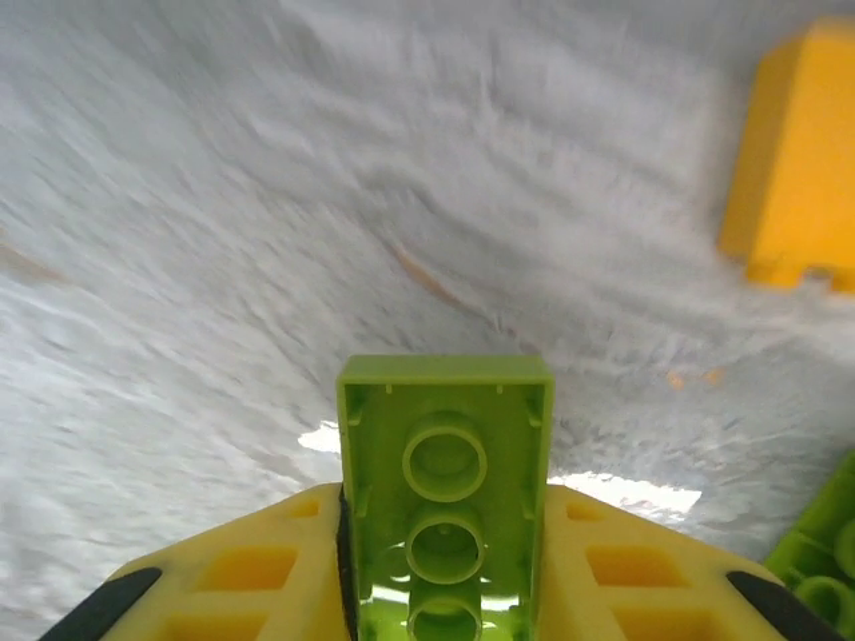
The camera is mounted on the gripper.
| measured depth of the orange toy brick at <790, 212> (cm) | 9 |
